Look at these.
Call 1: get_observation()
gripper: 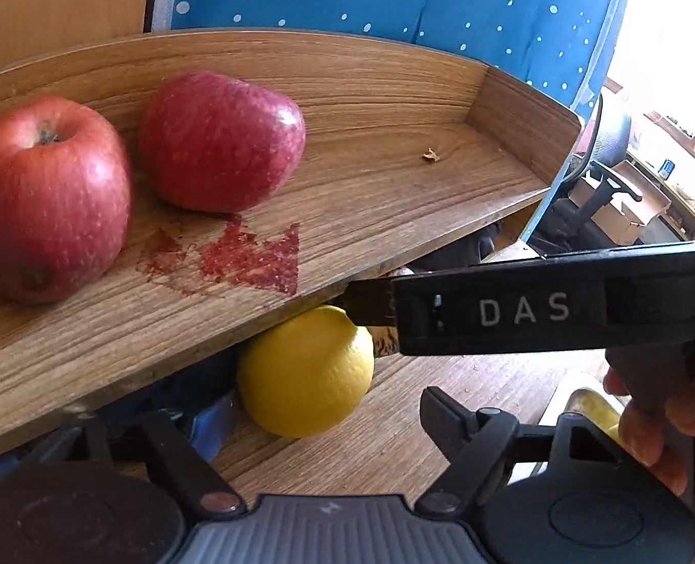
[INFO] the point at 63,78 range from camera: 10.4 centimeters
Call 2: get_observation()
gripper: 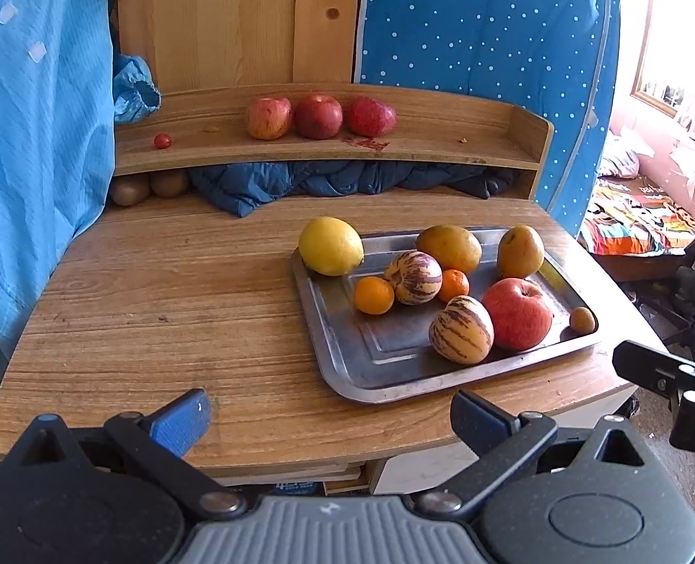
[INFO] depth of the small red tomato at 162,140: 45.3 centimeters
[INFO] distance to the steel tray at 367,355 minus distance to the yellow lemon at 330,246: -4.8 centimeters
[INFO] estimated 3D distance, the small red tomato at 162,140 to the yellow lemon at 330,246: 30.6 centimeters
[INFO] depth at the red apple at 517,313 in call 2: 29.3 centimeters
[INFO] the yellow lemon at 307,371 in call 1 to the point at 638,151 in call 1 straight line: 231.1 centimeters
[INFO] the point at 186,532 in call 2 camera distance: 4.8 centimeters
